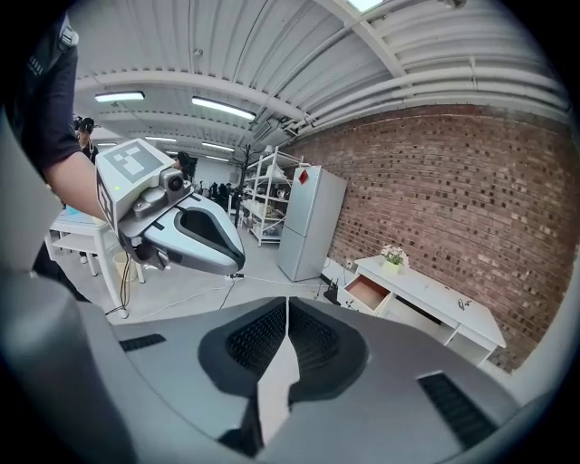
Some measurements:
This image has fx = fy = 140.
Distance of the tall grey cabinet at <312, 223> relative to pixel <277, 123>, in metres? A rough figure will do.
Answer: A string stretched from pixel <277, 123> to the tall grey cabinet at <312, 223> would measure 2.7 metres.
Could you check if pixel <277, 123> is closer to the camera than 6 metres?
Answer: yes
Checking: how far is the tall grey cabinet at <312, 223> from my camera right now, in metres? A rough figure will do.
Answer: The distance between the lens and the tall grey cabinet at <312, 223> is 1.7 metres.
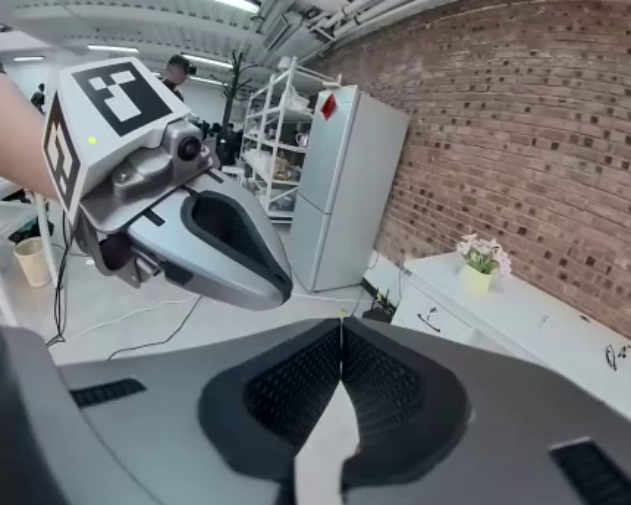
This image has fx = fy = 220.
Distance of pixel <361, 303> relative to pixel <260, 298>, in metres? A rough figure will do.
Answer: A string stretched from pixel <260, 298> to pixel <361, 303> would measure 1.8 metres.
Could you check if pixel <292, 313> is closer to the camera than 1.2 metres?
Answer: no
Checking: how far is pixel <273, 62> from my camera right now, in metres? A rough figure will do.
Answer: The distance between the lens and pixel <273, 62> is 4.0 metres.
